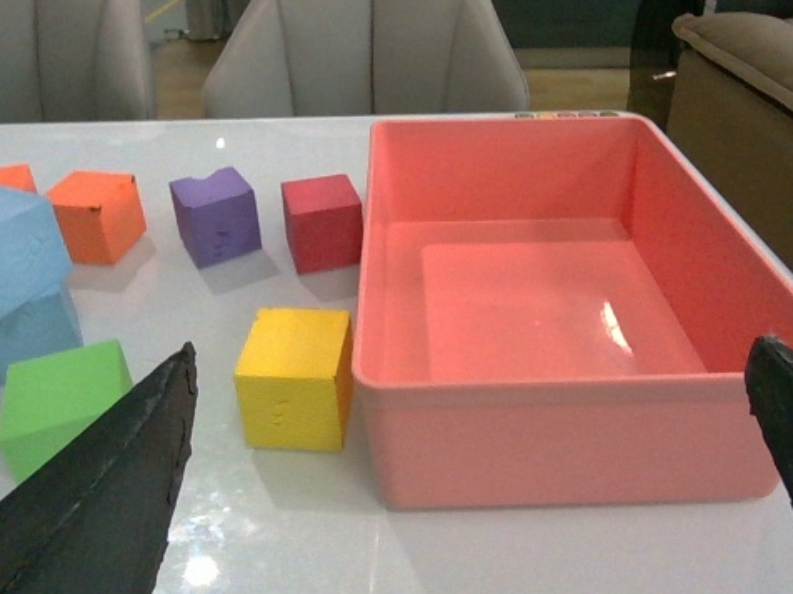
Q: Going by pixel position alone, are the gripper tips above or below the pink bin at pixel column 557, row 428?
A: The gripper tips appear above the pink bin at pixel column 557, row 428 in the photo.
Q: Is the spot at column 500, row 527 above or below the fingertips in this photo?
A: In the photo, the spot at column 500, row 527 is below the fingertips.
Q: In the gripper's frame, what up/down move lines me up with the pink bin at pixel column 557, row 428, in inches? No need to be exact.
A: Go 8 in down.
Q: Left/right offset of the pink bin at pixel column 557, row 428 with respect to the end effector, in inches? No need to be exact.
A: My estimate is 3 in right.
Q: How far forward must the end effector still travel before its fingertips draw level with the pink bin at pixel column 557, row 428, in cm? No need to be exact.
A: 16 cm forward.
